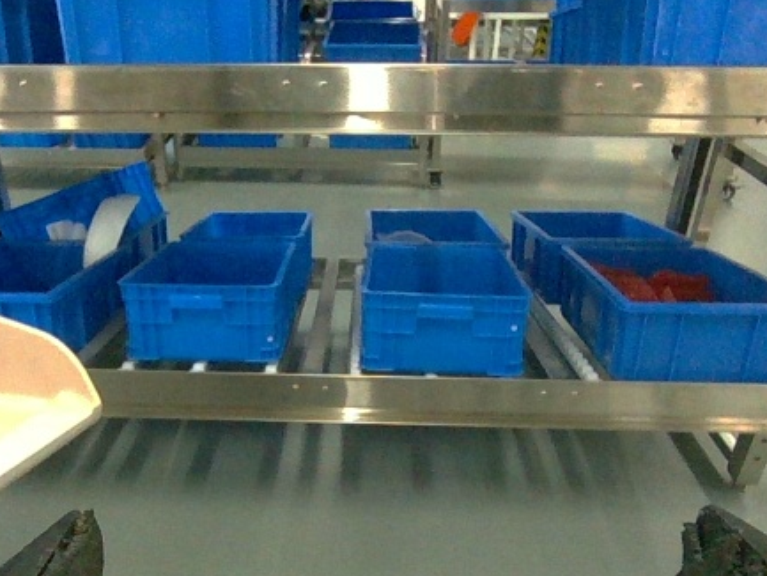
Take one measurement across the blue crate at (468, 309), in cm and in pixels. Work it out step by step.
Actual size ≈ 30.6 cm
Edges: (363, 305), (526, 312)
Size in the image = √((526 − 363)² + (312 − 305)²) = 163 px
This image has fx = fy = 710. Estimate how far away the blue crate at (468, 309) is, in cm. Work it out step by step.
Depth = focal length × actual size ÷ size in the image = 710 × 30.6 ÷ 163 = 133.3 cm
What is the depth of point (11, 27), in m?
1.149
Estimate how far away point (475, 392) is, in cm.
135.0
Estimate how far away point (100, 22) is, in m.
1.074
